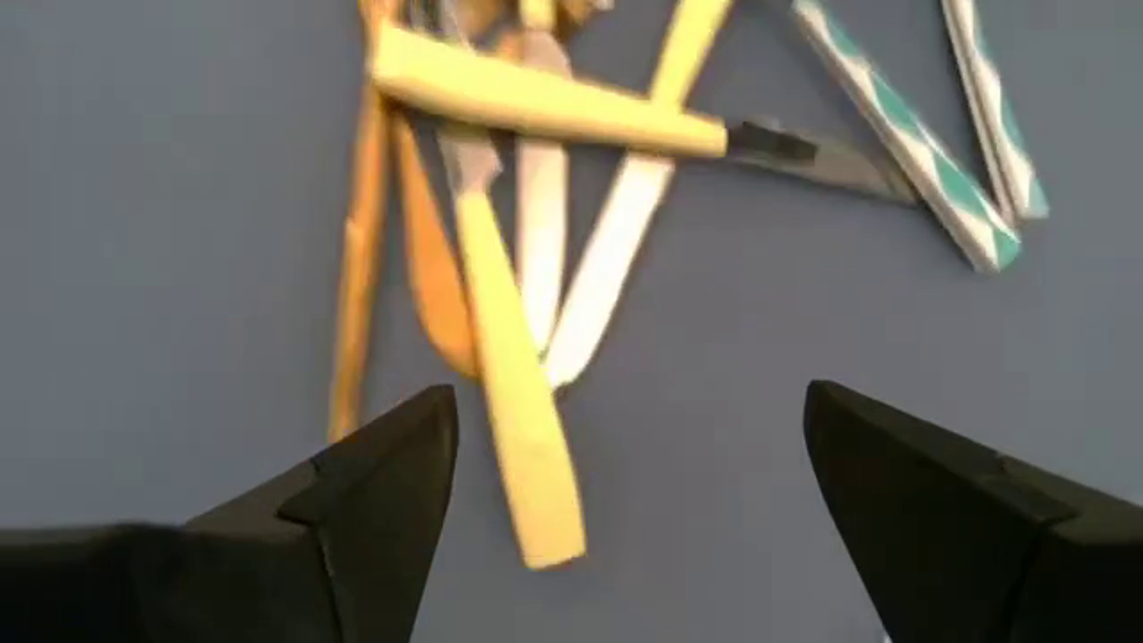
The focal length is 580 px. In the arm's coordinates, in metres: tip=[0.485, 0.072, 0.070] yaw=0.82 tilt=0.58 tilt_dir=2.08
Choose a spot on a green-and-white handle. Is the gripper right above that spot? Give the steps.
Green-and-white handle: at (986, 238)
Spot straight below the gripper: (563, 420)
Gap right in the image ≈ 0.150 m
Gap up in the image ≈ 0.063 m
Image right, in the arm's axes = (cos(yaw), sin(yaw)) = (cos(0.82), sin(0.82)) = (0.682, 0.731)
Image up, in the arm's axes = (-sin(yaw), cos(yaw)) = (-0.731, 0.682)
Move = gap right × image right + gap up × image up = 0.150 × (0.682, 0.731) + 0.063 × (-0.731, 0.682) = (0.056, 0.153) m
Goal = tip + move = (0.485, 0.072) + (0.056, 0.153) = (0.541, 0.225) m
Length of the move = √(0.056² + 0.153²) = 0.163 m
Lined up (within 0.02 m)? 0.163 ≥ 0.02, so no
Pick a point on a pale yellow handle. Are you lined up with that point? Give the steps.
Pale yellow handle: at (538, 472)
Spot straight below the gripper: (563, 420)
Gap right in the image ≈ -0.010 m
Gap up in the image ≈ -0.015 m
Image right, in the arm's axes = (cos(yaw), sin(yaw)) = (cos(0.82), sin(0.82)) = (0.682, 0.731)
Image up, in the arm's axes = (-sin(yaw), cos(yaw)) = (-0.731, 0.682)
Move = gap right × image right + gap up × image up = -0.010 × (0.682, 0.731) + (-0.015) × (-0.731, 0.682) = (0.004, -0.018) m
Goal = tip + move = (0.485, 0.072) + (0.004, -0.018) = (0.489, 0.054) m
Length of the move = √(0.004² + (-0.018)²) = 0.018 m
Lined up (within 0.02 m)? 0.018 < 0.02, so yes
